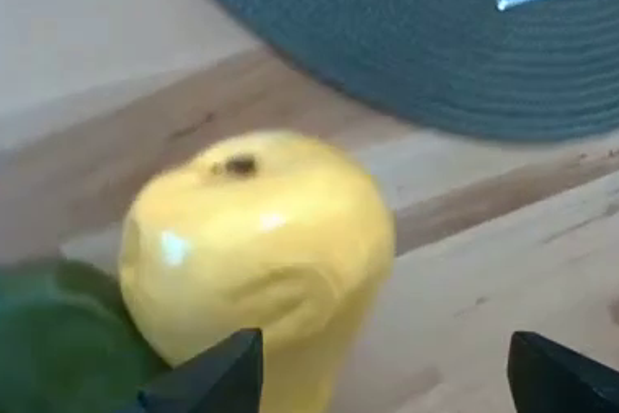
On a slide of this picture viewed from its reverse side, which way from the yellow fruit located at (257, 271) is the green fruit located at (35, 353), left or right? right
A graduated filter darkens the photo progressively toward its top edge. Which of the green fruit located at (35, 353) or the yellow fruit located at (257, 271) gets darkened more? the yellow fruit
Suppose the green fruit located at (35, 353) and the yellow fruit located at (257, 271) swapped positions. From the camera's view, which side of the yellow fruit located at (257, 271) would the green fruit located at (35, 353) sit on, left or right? right
